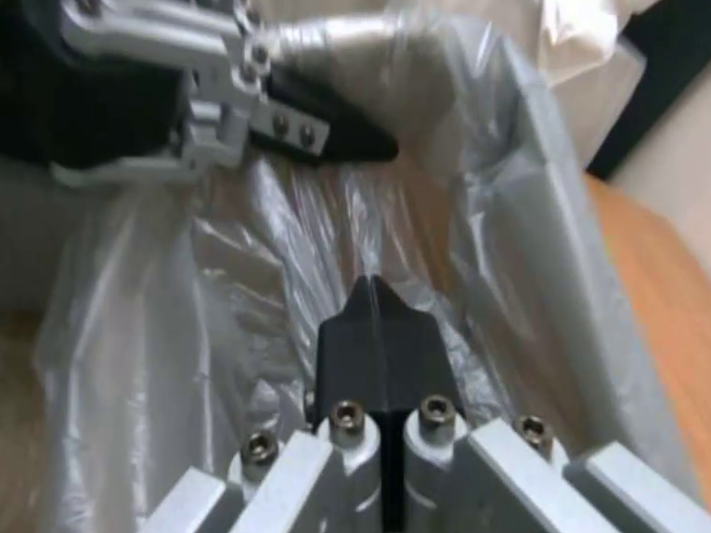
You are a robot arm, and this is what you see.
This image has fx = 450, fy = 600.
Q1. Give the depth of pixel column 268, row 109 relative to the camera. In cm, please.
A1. Looks like 13.9 cm.

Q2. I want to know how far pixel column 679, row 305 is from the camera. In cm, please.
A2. 42.9 cm or so.

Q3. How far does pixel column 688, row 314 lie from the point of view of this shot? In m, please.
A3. Somewhere near 0.434 m.

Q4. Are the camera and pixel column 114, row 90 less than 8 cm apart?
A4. no

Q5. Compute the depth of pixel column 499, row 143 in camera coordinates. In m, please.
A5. Somewhere near 0.140 m.

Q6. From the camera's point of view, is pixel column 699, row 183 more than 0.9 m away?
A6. no

